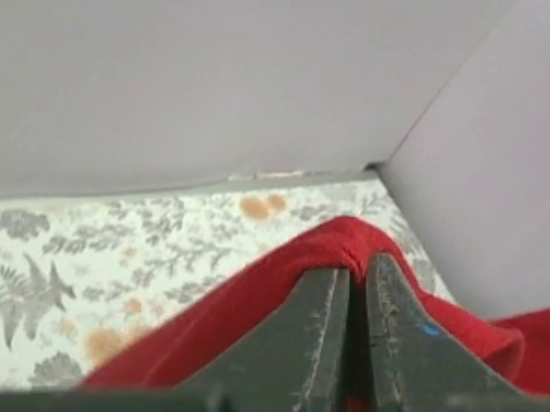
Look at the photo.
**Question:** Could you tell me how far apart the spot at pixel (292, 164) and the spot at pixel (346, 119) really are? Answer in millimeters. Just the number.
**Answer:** 104

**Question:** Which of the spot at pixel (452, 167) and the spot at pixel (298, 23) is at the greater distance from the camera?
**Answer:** spot at pixel (452, 167)

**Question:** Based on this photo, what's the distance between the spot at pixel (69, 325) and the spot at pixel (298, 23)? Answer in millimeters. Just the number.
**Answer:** 400

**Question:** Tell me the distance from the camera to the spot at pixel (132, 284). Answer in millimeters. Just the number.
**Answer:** 822

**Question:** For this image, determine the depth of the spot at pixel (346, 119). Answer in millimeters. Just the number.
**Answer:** 1019

